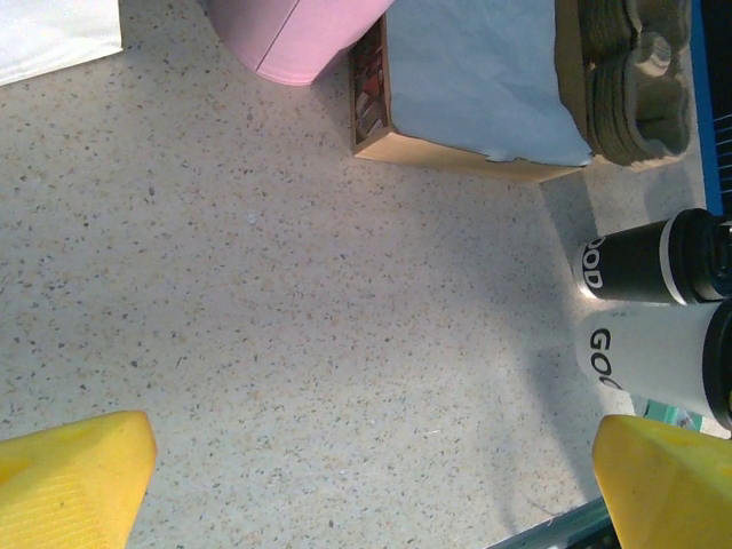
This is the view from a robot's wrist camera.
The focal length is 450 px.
**How far is the black cup near column 675, row 260 displaced sideways from the gripper fingers? Round it. Reply in plain English.**
25 centimeters to the right.

**Please say distance from gripper finger tip until the black lid near column 717, row 342. Round it. Reply in plain English.**
Estimated at 28 centimeters.

**Lining up with the paper bag near column 47, row 34 — what's the left/right and up/down move for the gripper? Round it. Reply in plain English.**
Move 17 centimeters to the left and 8 centimeters up.

**Tell me the along-axis distance from the gripper's tips to the black cup near column 675, row 260. Round it. Reply in plain English.**
The black cup near column 675, row 260 is 27 centimeters ahead.

**Estimate how much forward motion is left before the fingertips draw level with the paper bag near column 47, row 34. Round it. Reply in plain English.**
18 centimeters in the pointing direction.

